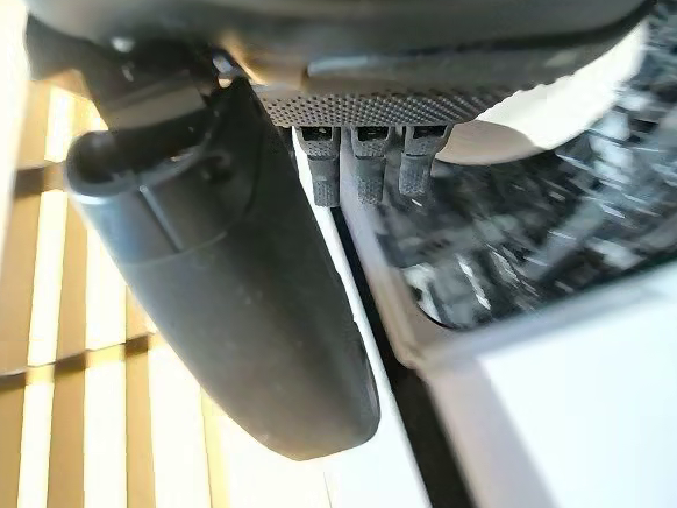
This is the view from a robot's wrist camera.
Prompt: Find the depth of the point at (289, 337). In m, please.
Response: 0.065 m

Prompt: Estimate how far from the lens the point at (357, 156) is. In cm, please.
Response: 15.9 cm

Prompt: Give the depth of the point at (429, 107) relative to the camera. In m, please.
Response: 0.086 m

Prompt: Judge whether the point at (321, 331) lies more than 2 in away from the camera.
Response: Yes

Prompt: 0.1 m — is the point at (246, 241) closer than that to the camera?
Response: Yes

